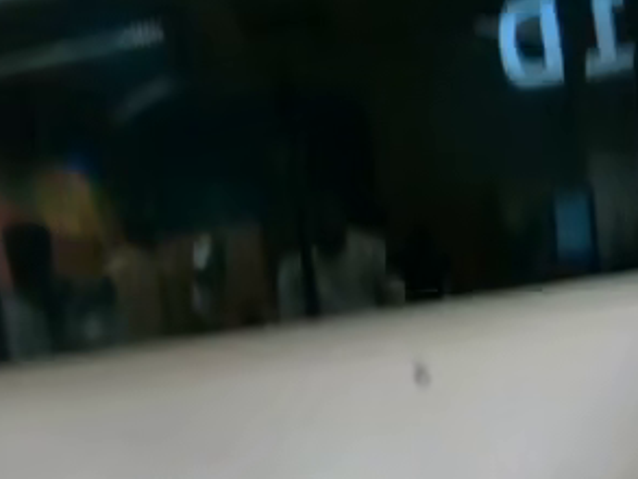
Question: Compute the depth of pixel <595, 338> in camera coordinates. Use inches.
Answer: Looks like 27.6 inches.

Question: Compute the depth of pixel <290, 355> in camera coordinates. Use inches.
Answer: Looks like 29.4 inches.

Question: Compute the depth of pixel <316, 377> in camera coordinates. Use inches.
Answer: Looks like 29.2 inches.

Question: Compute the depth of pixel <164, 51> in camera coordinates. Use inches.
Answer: Looks like 30.8 inches.

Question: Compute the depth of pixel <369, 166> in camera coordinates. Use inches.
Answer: Looks like 29.5 inches.

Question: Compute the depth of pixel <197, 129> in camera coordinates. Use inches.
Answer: Looks like 30.6 inches.

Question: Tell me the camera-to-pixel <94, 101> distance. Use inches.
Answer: Its depth is about 31.4 inches.

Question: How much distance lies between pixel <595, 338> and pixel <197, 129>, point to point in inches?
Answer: Just about 18.6 inches.

